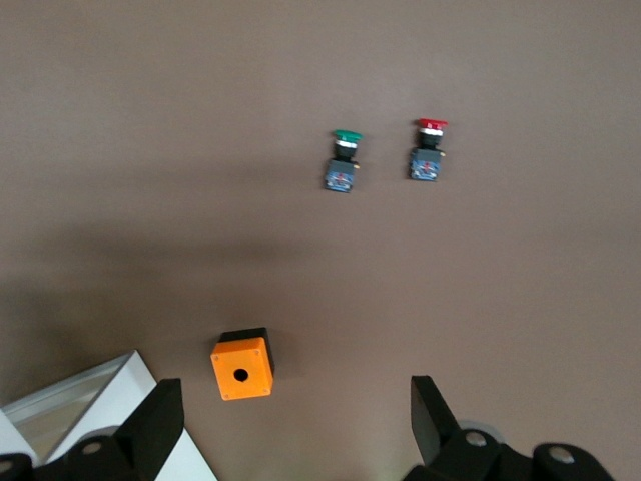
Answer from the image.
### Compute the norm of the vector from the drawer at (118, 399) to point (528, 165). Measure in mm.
649mm

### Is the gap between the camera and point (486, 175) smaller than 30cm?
no

